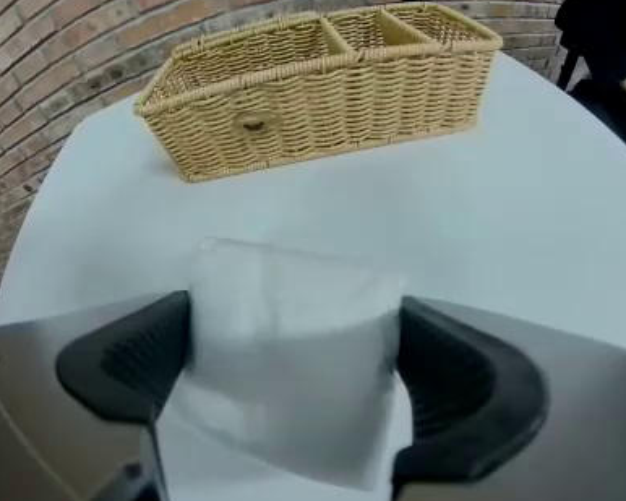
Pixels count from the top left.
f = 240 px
I'd like the distance from the camera to the spot at [252, 52].
(A) 0.334 m
(B) 0.201 m
Answer:
B
Checking: how far is the spot at [333, 326] from my camera right now?
(A) 0.212 m
(B) 0.088 m
(C) 0.136 m
Answer:
B
Is the spot at [127, 231] or is the spot at [119, 68] the farther one from the camera?
(A) the spot at [119, 68]
(B) the spot at [127, 231]
Answer:
A
